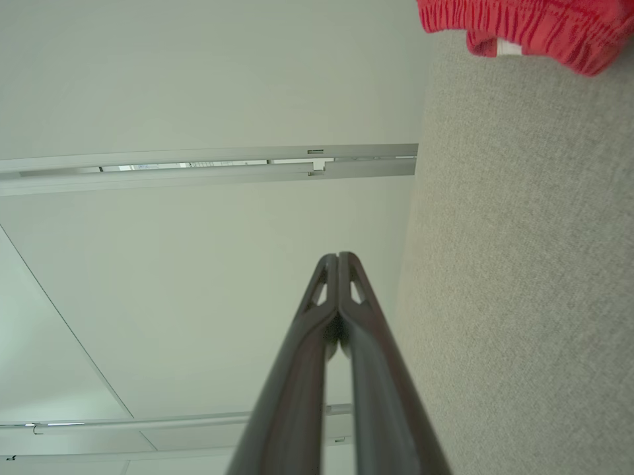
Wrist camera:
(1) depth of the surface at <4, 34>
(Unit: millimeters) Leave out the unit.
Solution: 499
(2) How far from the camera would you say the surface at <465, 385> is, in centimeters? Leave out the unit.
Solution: 28.0
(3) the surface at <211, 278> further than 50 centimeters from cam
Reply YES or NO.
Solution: YES.
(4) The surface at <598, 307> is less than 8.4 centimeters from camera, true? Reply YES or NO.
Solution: NO.
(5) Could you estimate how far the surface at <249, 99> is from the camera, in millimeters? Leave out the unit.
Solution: 552
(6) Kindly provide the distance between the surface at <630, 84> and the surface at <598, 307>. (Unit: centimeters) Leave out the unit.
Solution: 9.8
